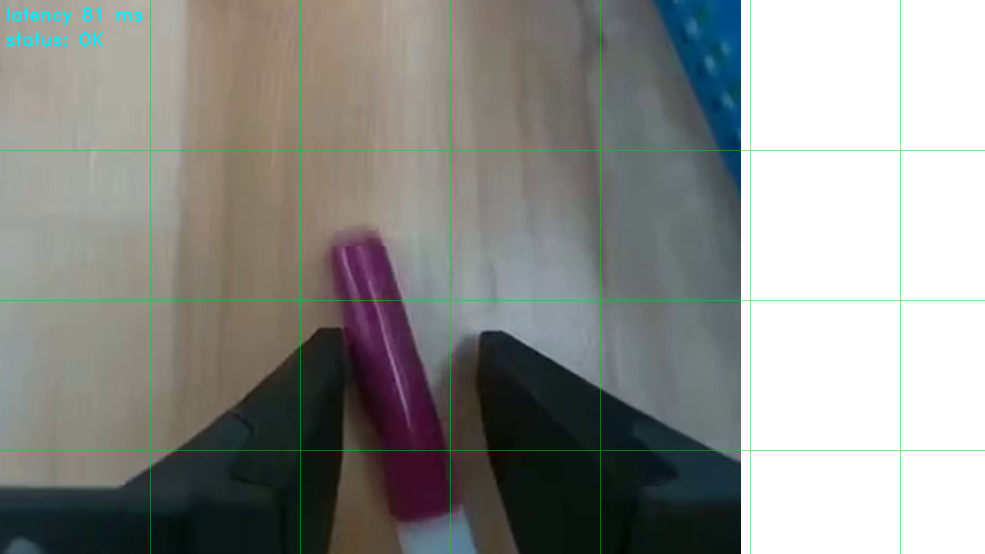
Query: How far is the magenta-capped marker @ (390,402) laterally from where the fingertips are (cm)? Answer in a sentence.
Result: Lining my fingers up with the magenta-capped marker @ (390,402) takes a sideways move of 0.4 cm to the left.
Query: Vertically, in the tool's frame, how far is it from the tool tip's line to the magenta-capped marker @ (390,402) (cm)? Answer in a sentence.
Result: The end-effector-frame vertical offset from the gripper line to the magenta-capped marker @ (390,402) comes out to 0.5 cm down.
